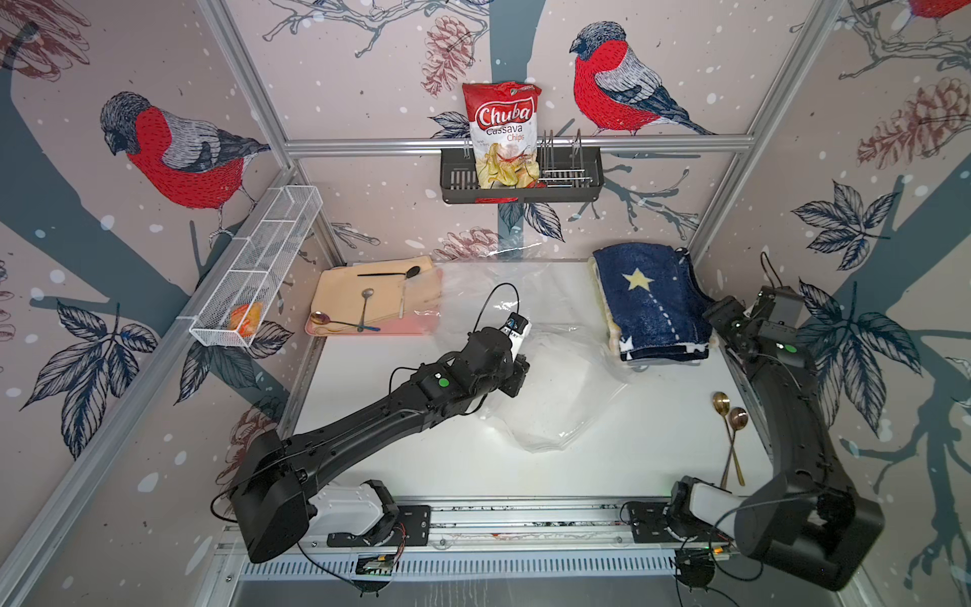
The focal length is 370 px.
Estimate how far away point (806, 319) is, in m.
0.81
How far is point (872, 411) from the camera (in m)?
0.68
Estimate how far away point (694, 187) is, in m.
1.10
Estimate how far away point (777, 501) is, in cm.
40.0
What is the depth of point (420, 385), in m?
0.55
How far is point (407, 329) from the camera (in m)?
1.06
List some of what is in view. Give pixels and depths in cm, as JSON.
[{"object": "red Chuba chips bag", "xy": [503, 127], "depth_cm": 83.1}, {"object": "black spoon", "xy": [412, 271], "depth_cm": 120.3}, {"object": "pink tray", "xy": [398, 295], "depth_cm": 114.6}, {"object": "gold spoon pair", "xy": [720, 401], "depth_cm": 89.9}, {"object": "beige wooden cutting board", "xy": [400, 286], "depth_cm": 116.7}, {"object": "silver white-handled spoon", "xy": [405, 280], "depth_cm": 116.6}]
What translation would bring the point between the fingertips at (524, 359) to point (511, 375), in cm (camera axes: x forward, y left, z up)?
-9.6, 3.1, -1.2
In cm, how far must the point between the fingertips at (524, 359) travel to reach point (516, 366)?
10.5
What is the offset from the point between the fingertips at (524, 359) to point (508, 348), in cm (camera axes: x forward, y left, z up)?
-19.4, 4.0, 5.3
